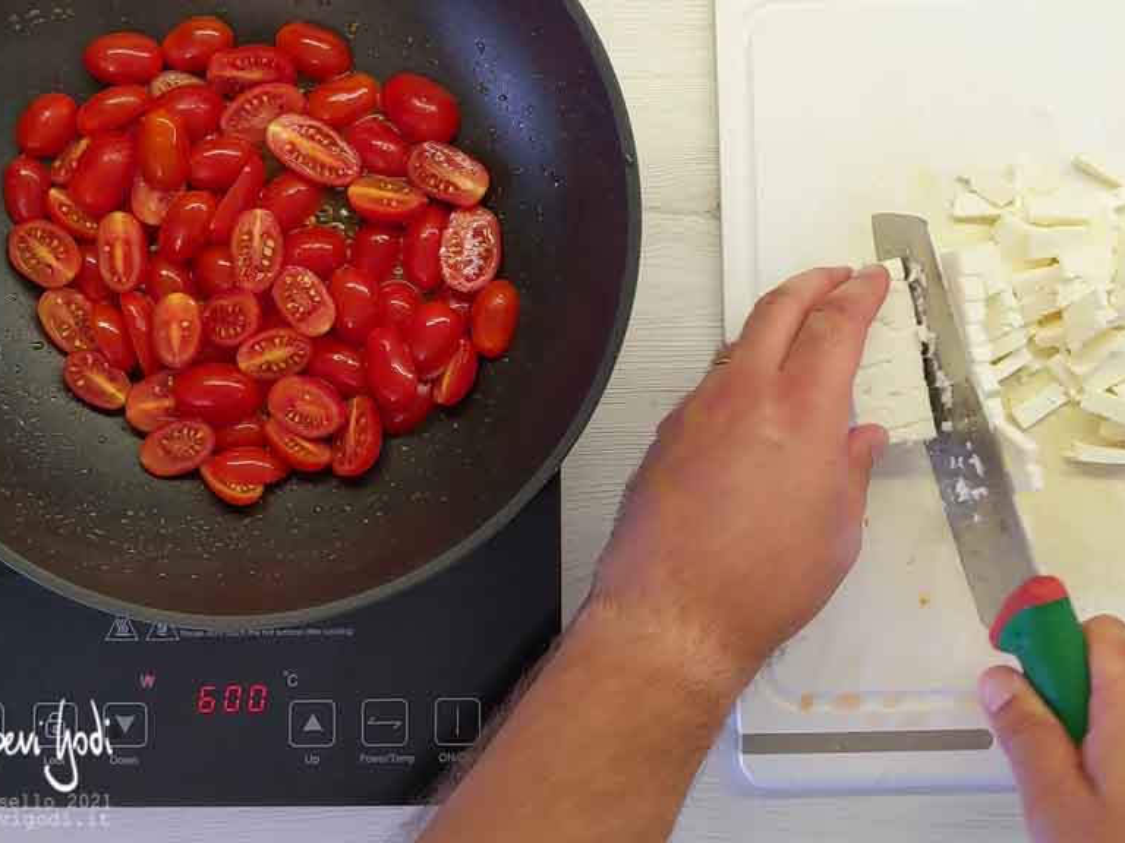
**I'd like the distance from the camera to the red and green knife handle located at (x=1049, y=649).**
63.1 centimetres

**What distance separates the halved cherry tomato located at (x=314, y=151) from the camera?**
70.6 centimetres

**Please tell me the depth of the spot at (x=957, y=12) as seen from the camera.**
73.2 centimetres

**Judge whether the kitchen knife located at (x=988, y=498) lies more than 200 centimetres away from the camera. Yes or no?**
No

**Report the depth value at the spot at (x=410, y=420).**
70.3 centimetres

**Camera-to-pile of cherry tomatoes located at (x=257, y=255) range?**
70.2 centimetres

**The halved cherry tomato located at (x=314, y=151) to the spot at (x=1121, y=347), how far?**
32.9 centimetres

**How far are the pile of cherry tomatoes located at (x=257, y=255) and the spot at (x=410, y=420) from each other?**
9.0 centimetres

